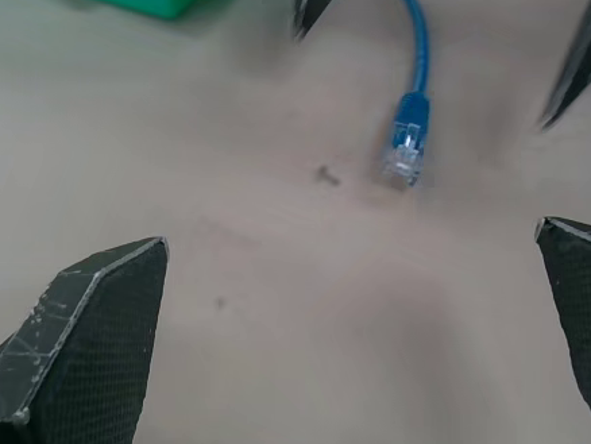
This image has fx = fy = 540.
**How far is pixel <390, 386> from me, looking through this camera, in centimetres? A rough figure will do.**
Looks like 12 cm.

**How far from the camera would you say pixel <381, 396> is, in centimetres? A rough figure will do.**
That's 12 cm.

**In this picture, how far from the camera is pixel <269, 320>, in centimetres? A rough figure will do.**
Approximately 13 cm.

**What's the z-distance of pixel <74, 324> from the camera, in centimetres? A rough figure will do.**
It's 7 cm away.

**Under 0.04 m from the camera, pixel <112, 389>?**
nope

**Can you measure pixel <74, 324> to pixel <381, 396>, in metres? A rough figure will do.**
It comes to 0.07 m.

